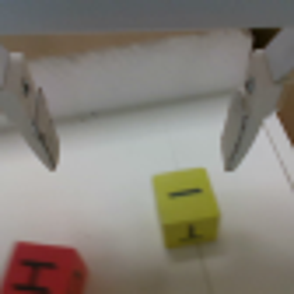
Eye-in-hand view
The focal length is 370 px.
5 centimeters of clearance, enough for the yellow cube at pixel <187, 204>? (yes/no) Yes.
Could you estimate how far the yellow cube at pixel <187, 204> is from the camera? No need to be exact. Maybe 21 centimeters.
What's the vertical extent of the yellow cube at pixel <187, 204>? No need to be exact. Its top is 4 centimeters up.
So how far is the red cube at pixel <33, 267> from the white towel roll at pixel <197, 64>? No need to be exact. Somewhere around 18 centimeters.
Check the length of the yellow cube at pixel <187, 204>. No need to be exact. I'd guess 4 centimeters.
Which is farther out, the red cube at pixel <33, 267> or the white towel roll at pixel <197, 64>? It would be the white towel roll.
